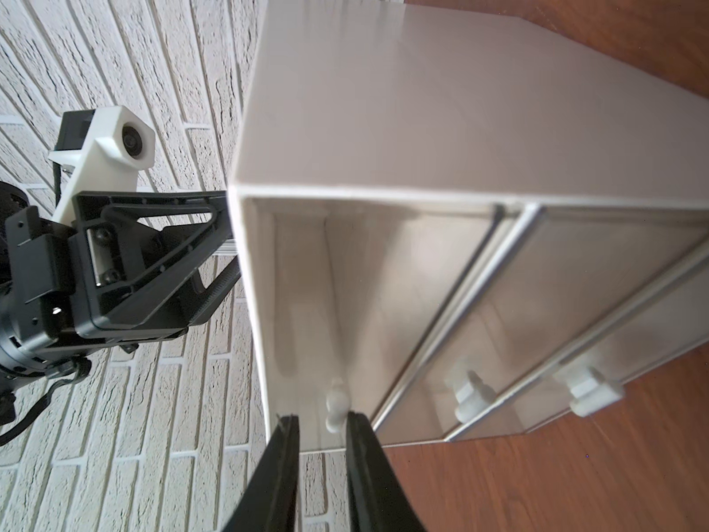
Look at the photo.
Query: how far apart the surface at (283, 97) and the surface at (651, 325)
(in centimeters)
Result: 11.6 centimeters
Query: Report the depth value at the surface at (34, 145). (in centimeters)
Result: 45.4 centimeters
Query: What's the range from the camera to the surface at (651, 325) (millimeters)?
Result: 95 millimeters
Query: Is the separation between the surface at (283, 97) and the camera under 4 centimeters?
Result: Nope
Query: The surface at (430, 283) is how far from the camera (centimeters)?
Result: 6.9 centimeters
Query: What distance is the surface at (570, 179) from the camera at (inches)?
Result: 2.3 inches
